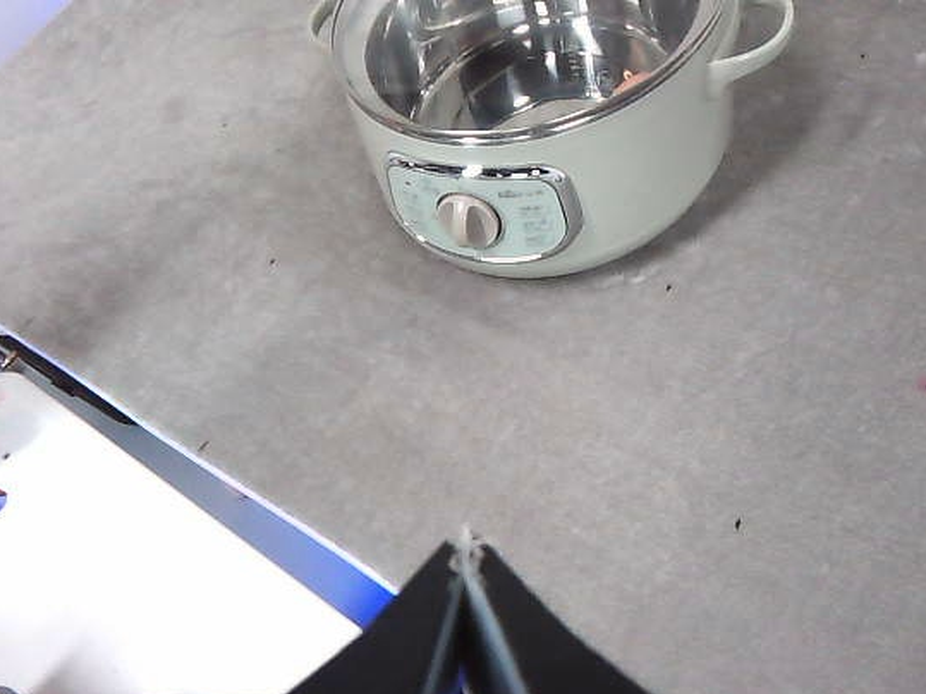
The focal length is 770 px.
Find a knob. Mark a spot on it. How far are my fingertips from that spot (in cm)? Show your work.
Where the fingertips would meet: pixel (471, 559), depth ≈ 13.4 cm
Knob: pixel (468, 219), depth ≈ 44.1 cm
Ahead = object depth - fingertip depth = 44.1 - 13.4 = 30.7 cm
Right of the fingertips ≈ -0.2 cm
Down from the fingertips ≈ -13.5 cm
Distance = √(ahead² + right² + down²) = √(30.7² + (-0.2)² + (-13.5)²) = 33.5 cm
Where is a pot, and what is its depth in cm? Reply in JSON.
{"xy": [540, 133], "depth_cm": 40.4}
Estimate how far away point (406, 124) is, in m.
0.429
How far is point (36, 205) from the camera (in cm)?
68.6
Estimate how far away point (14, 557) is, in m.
0.512
